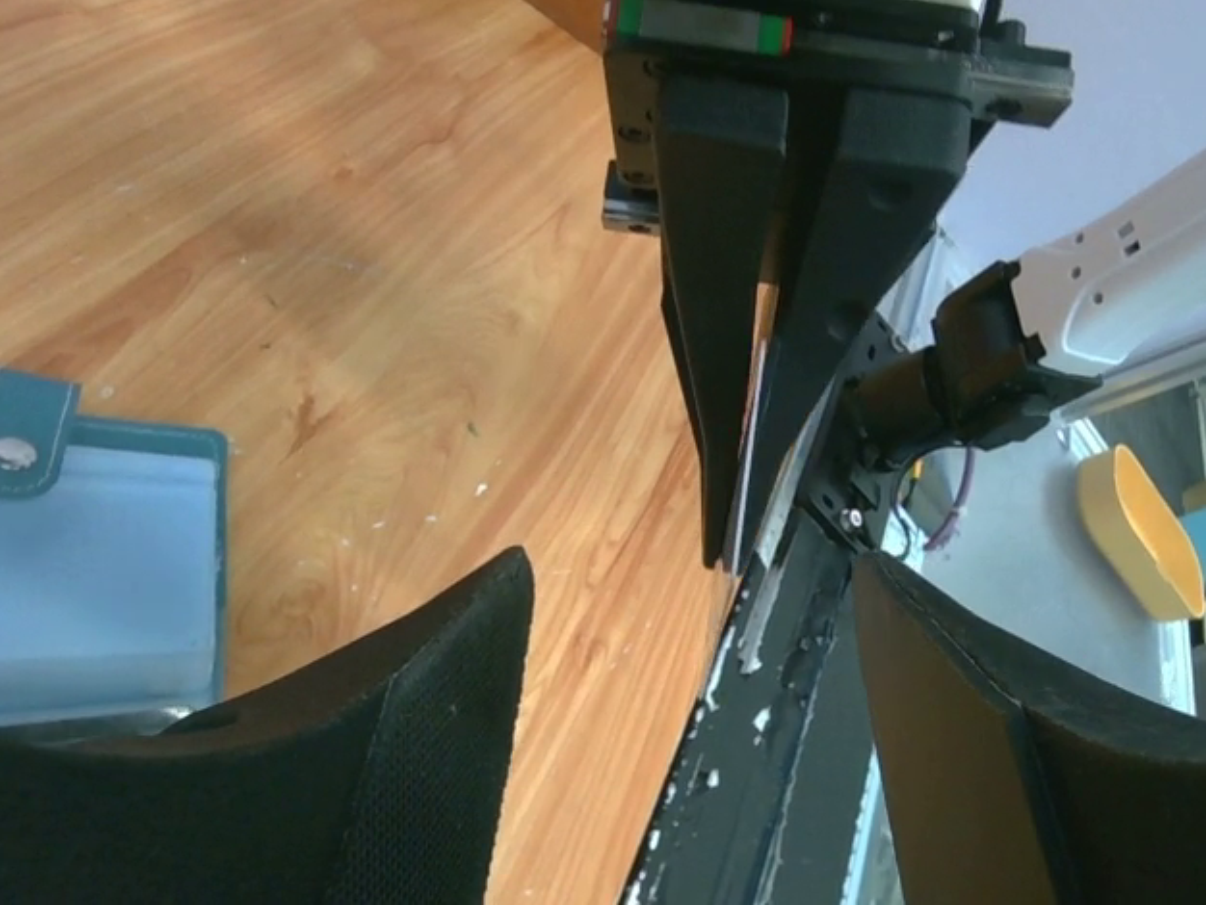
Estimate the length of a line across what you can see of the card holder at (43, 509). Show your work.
Physical size ~ 9.1 cm
Edges: (46, 380), (46, 721)
Apparent size = 721 - 380 = 341 px
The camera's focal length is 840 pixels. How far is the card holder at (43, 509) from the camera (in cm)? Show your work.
Distance = focal length * physical size / apparent size = 840 * 9.1 / 341 = 22.4 cm
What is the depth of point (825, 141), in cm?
13.9
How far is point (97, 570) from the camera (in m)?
0.229
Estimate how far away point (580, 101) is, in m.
0.463
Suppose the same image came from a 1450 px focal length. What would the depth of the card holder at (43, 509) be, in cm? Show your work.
Distance = focal length * physical size / apparent size = 1450 * 9.1 / 341 = 38.7 cm
